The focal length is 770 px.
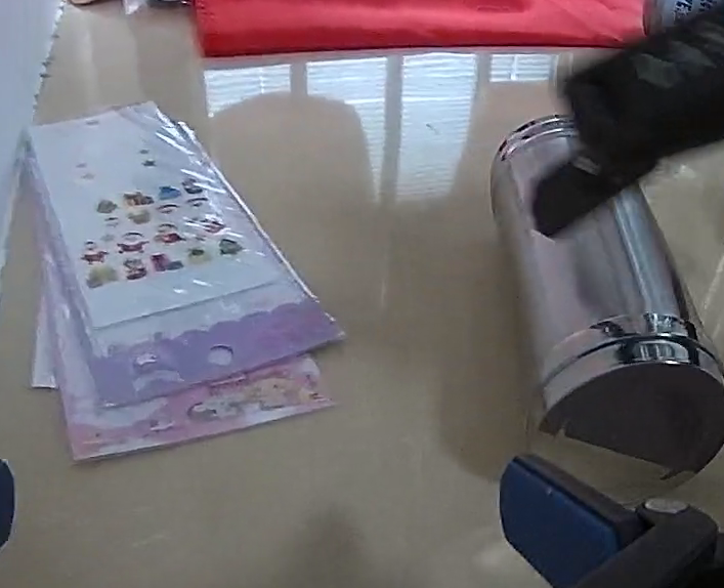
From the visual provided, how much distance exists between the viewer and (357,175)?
385mm

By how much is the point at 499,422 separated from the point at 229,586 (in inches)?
4.25

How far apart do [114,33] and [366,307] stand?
14.62 inches

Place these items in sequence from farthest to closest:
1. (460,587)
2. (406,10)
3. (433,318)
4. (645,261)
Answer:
(406,10) → (433,318) → (645,261) → (460,587)

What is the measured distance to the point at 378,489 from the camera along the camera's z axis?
236mm

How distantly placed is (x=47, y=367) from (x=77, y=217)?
9.6 centimetres

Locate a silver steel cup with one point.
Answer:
[605, 265]

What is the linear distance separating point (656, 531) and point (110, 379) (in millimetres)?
211

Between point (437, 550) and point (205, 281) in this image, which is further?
point (205, 281)

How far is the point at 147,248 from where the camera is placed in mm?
320

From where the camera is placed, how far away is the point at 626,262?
23.1 cm

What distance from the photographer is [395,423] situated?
257 millimetres

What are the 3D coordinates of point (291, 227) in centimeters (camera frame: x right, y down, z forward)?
(-3.2, -3.0, 34.5)

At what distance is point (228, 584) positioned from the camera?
0.205 metres

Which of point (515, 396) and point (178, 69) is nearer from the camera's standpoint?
point (515, 396)

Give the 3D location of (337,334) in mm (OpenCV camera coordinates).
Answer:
(-9, 15, 287)

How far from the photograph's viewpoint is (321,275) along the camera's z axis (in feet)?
1.049

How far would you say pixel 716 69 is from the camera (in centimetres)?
14.4
